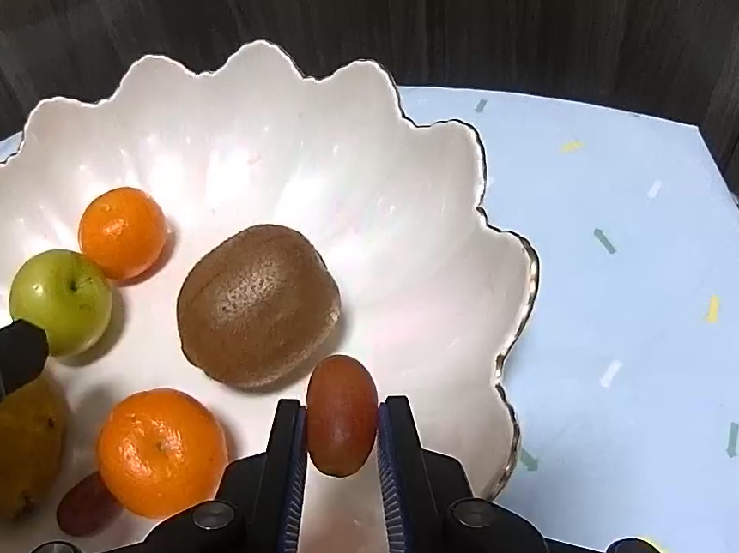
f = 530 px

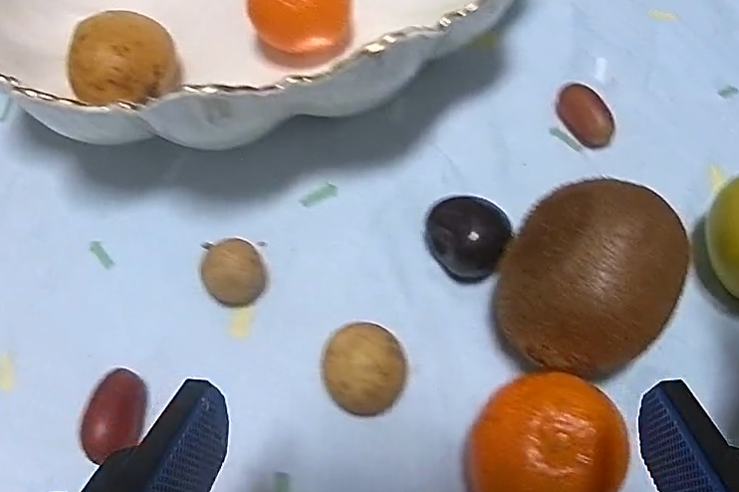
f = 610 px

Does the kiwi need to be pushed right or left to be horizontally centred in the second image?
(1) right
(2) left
(2)
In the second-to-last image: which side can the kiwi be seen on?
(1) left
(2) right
(1)
